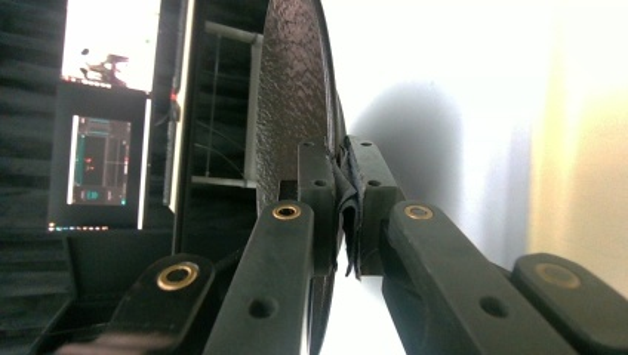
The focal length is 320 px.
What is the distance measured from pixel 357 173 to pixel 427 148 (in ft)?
0.442

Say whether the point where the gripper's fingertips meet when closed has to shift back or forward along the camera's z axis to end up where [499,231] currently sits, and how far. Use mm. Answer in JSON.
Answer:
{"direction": "forward", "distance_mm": 58}

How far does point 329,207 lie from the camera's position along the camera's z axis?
0.088m

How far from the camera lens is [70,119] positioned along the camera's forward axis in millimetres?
1463

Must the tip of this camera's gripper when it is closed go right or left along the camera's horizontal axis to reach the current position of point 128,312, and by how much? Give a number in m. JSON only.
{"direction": "left", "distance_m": 0.036}

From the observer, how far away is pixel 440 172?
0.670 ft

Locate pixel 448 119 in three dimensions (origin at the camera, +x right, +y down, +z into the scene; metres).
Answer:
(0.085, -0.037, 0.203)

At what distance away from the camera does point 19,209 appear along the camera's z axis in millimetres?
1582

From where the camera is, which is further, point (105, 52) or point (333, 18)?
point (105, 52)

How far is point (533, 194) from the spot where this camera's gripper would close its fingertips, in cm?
10.7

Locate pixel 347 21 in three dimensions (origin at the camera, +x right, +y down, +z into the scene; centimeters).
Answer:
(3.4, -16.1, 33.0)

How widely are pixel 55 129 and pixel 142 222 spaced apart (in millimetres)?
568

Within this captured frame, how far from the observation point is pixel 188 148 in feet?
3.531

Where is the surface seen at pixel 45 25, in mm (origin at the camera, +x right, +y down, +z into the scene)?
(-1353, -765, 1606)

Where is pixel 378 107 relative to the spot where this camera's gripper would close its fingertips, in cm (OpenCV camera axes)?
(4.9, -5.5, 16.3)

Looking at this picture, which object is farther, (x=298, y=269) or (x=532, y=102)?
(x=532, y=102)

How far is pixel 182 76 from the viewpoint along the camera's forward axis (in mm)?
1221

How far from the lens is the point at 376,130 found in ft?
0.883

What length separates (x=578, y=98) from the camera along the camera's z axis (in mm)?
139

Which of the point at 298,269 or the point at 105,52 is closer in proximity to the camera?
the point at 298,269

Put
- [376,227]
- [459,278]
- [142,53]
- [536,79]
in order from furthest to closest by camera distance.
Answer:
[142,53] → [536,79] → [376,227] → [459,278]

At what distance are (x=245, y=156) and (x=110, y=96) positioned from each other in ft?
2.240

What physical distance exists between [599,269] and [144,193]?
5.686ft

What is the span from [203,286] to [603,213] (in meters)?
0.153

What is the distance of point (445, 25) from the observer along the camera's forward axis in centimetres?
21.2

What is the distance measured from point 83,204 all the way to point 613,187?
1838 millimetres

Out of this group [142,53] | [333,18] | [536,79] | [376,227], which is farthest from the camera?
[142,53]
